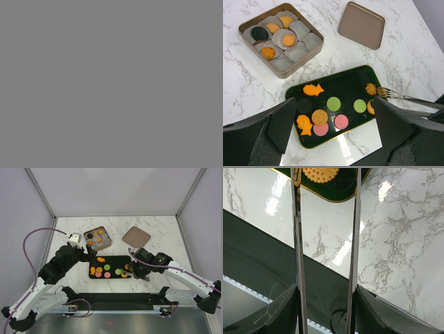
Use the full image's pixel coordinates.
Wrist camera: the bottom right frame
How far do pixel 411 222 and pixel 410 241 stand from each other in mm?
27

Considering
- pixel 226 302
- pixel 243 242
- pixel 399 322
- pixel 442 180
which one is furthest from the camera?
pixel 226 302

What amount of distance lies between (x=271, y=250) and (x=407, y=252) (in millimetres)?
205

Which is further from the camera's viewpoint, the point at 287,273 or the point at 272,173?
the point at 287,273

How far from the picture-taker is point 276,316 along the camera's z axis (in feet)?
0.280

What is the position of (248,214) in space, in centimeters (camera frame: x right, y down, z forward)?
(-12.5, -5.4, 29.2)

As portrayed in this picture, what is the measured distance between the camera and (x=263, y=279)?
0.334 metres

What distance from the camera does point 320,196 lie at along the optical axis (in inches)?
9.57

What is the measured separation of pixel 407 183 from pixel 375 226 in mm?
64

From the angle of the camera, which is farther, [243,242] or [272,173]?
[243,242]

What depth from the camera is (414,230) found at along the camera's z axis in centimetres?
26.9

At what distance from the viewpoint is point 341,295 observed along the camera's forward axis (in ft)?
1.073

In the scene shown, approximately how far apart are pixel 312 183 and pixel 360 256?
12.2cm

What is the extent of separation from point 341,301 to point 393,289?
0.087 m

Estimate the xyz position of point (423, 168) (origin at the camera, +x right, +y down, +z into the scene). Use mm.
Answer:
(105, -96, 237)

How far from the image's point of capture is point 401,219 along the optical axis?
0.869 feet

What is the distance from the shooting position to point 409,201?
0.254 m

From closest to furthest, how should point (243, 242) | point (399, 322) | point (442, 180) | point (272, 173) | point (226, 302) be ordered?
point (399, 322)
point (442, 180)
point (272, 173)
point (243, 242)
point (226, 302)

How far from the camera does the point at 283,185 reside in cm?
26.8

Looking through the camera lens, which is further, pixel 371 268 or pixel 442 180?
pixel 371 268

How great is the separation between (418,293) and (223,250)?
0.322 metres

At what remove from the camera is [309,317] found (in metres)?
0.354

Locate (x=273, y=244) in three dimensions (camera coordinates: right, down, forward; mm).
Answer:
(-94, -9, 306)
